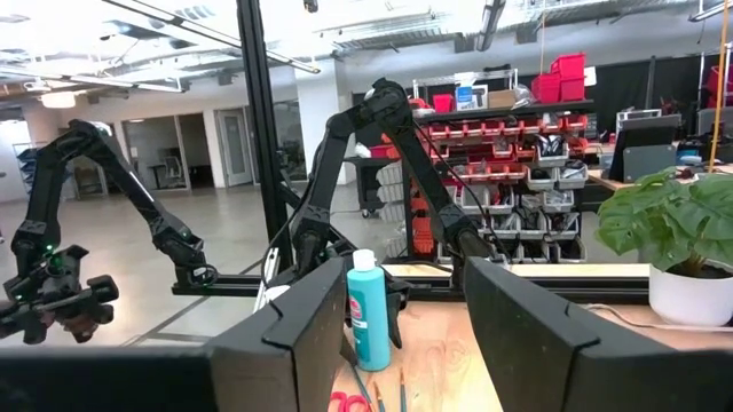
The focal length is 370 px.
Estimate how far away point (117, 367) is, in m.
0.04
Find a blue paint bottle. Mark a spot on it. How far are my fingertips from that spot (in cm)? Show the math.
Where the fingertips would meet: pixel (403, 270), depth: about 10.9 cm
Blue paint bottle: pixel (364, 276), depth: about 52.5 cm
Ahead = object depth - fingertip depth = 52.5 - 10.9 = 41.6 cm
Right of the fingertips: about -1.5 cm
Down from the fingertips: about 7.9 cm
Total distance = sqrt(ahead^2 + right^2 + down^2) = sqrt(41.6^2 + (-1.5)^2 + 7.9^2) = 42.4 cm
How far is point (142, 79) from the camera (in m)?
5.09
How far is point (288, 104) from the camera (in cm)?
544.6
